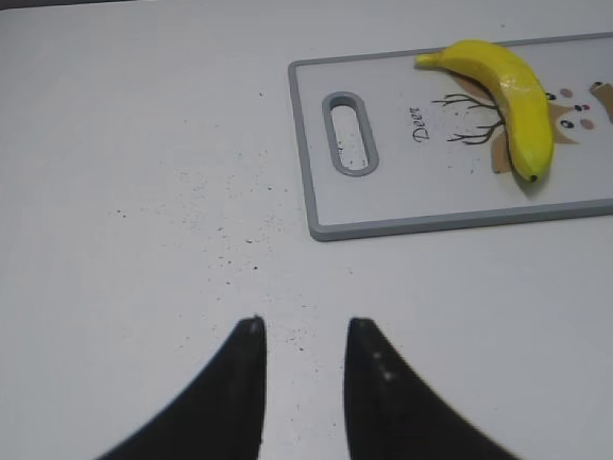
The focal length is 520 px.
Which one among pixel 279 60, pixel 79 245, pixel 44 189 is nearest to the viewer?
pixel 79 245

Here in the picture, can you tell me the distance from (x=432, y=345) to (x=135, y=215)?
251 millimetres

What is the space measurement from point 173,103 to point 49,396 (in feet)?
0.949

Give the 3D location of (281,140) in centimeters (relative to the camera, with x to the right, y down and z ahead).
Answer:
(-2.3, -8.1, 47.3)

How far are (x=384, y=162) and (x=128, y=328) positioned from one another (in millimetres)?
243

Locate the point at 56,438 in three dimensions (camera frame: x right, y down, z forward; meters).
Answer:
(-0.152, 0.126, 0.319)

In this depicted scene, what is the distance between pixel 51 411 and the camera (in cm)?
32.9

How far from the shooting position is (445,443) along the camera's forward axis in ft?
0.237

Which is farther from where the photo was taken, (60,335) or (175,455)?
(60,335)

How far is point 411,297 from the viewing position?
373mm

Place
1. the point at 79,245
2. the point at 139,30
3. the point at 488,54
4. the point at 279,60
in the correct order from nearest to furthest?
the point at 79,245
the point at 488,54
the point at 279,60
the point at 139,30

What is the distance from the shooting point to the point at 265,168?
45.2cm

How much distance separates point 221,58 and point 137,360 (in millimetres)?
336

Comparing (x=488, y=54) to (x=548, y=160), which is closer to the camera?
(x=548, y=160)

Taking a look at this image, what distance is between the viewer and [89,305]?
1.227 feet

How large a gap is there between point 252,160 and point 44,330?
21.0 cm

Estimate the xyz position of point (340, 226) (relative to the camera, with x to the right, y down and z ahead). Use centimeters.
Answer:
(2.6, -0.3, 40.4)

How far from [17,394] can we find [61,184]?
18.3 centimetres

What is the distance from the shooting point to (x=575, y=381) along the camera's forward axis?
0.336m

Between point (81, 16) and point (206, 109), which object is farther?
point (81, 16)

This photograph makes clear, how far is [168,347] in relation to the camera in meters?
0.354

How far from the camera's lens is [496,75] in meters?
0.466

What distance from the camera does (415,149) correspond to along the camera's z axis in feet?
1.487
